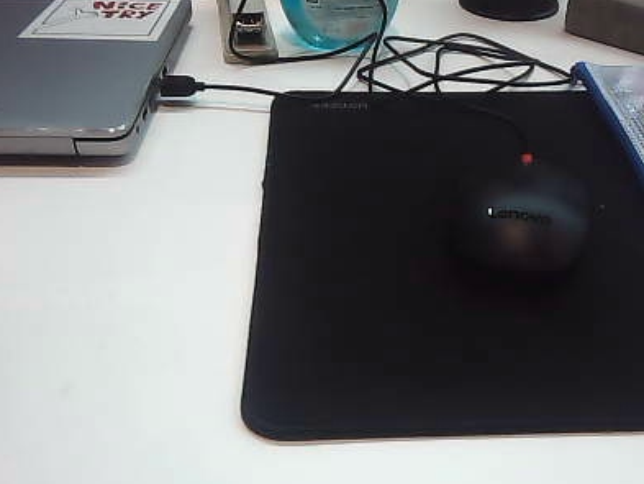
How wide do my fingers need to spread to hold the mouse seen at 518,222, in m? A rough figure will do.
0.06 m

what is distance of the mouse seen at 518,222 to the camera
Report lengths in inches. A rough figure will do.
13 in

